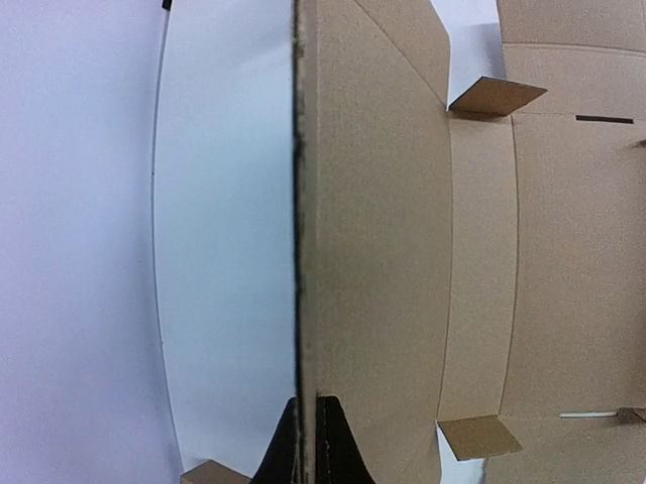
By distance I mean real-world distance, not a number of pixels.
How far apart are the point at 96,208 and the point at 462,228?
46.3 centimetres

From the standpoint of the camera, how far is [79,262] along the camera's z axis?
1.284ft

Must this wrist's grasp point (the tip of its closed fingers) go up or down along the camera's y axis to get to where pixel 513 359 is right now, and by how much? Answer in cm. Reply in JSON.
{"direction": "down", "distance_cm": 5.0}

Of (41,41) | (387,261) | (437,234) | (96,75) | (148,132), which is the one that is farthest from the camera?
(148,132)

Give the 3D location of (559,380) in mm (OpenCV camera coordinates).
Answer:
(207, 122, 220)

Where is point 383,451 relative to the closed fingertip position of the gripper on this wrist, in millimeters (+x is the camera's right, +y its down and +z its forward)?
(37, 61, 62)

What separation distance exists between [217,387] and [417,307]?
32.5 cm

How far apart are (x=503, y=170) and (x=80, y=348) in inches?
20.48

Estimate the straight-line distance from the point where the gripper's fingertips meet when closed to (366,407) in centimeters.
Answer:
5.4

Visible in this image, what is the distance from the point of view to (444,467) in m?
0.262

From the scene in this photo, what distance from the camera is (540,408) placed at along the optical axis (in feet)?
0.734

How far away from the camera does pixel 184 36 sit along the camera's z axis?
0.490 meters

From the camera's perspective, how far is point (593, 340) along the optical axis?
0.690 feet

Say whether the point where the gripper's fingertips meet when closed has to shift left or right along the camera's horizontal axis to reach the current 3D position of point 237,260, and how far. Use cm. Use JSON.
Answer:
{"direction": "left", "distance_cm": 8.8}

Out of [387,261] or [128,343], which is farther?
[128,343]

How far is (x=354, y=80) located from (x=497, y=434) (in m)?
0.270

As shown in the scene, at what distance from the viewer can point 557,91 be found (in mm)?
220

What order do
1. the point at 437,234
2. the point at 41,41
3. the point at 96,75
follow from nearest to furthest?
the point at 437,234, the point at 41,41, the point at 96,75

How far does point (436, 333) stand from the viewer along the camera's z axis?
0.220 meters

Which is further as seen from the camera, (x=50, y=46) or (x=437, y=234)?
(x=50, y=46)

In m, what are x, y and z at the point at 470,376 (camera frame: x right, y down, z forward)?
(0.129, 0.115, 0.245)

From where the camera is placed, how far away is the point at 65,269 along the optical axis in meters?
0.370

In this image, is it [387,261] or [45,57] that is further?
[45,57]

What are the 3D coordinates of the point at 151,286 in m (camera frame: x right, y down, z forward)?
(-0.252, 0.080, 0.493)

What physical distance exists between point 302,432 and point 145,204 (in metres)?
0.514

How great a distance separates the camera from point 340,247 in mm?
114

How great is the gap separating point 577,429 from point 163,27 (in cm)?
86.7
